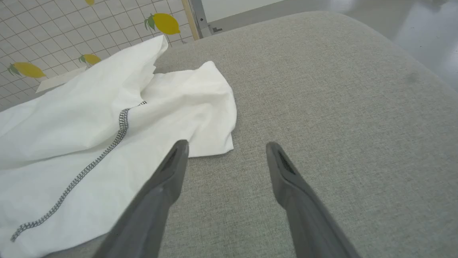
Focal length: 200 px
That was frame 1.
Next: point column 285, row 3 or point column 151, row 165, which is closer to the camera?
It looks like point column 151, row 165 is nearer.
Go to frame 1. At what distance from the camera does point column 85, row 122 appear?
The depth is 20.4 cm.
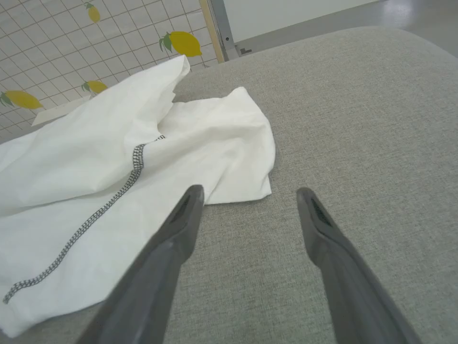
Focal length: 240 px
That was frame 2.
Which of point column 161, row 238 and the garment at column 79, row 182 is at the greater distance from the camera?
That would be the garment at column 79, row 182.
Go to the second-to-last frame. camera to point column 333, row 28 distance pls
Estimated at 30.8 cm.
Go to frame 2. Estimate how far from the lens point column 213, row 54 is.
77.8 cm or so.
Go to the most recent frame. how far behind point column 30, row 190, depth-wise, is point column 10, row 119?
65.9 cm.
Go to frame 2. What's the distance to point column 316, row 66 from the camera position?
The depth is 27.9 cm.
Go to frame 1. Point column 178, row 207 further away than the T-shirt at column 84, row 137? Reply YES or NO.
NO.
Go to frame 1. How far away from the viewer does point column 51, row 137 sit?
The depth is 19.8 cm.
